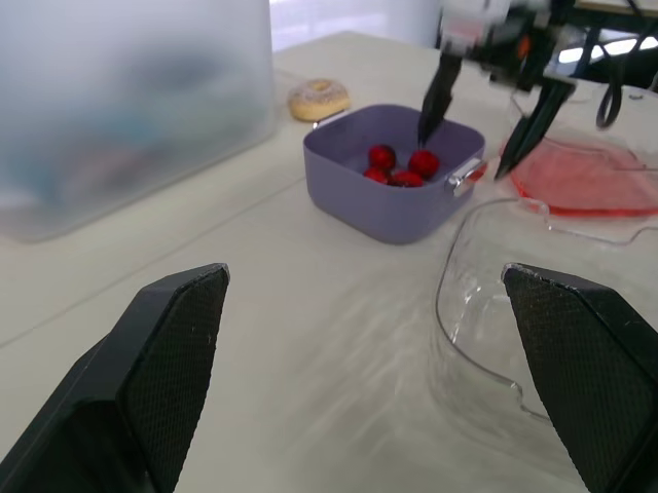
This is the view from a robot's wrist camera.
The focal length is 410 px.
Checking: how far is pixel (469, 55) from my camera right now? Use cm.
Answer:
Roughly 29.2 cm.
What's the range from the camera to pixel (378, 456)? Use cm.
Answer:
Roughly 21.9 cm.
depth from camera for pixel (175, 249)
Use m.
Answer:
Roughly 0.359 m.
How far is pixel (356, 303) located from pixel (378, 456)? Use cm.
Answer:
Roughly 11.0 cm.
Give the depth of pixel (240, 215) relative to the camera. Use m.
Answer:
Roughly 0.394 m.
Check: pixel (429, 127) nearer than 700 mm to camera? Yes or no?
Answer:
Yes.
